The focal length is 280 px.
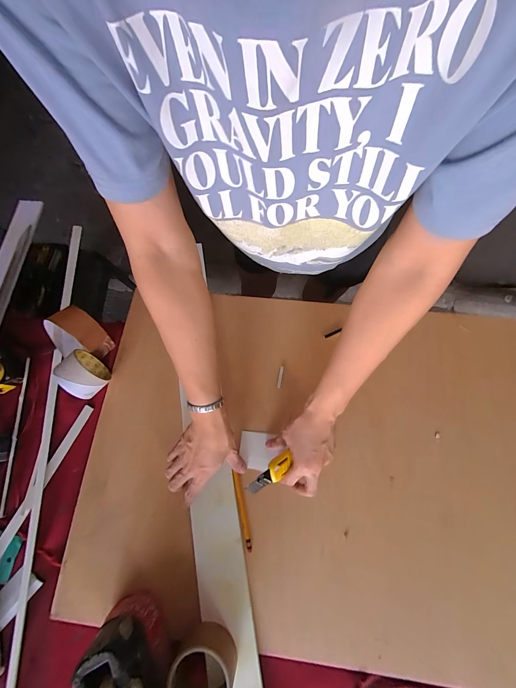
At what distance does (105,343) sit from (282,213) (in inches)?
17.53

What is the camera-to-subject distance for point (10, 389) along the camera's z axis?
555 mm

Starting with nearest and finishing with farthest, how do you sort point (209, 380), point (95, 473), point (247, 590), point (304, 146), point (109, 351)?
point (304, 146), point (209, 380), point (247, 590), point (95, 473), point (109, 351)

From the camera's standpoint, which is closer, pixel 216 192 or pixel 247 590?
pixel 216 192

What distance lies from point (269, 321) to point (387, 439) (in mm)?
310

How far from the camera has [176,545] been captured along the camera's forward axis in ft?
1.523

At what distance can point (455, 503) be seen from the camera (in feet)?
1.513

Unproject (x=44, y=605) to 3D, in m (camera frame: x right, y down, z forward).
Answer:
(-0.347, 0.426, 0.459)

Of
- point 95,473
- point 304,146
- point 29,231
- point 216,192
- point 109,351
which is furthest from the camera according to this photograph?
point 29,231

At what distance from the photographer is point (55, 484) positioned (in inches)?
19.89

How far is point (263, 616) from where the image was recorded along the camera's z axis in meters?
0.432

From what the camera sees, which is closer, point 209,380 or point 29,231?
point 209,380

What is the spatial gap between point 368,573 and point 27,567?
55.1cm

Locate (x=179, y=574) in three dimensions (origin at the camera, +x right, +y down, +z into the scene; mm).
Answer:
(-126, 369, 452)

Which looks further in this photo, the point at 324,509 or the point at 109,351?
the point at 109,351

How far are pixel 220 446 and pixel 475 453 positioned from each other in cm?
44.5

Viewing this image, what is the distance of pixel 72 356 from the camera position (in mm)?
495

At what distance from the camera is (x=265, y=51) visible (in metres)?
0.165

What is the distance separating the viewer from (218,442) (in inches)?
16.49

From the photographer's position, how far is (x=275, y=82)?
18.0 centimetres

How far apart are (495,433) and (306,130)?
1.941 feet

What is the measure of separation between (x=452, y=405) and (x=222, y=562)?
1.593 feet

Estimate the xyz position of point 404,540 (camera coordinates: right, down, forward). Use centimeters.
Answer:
(23.2, 31.2, 44.8)
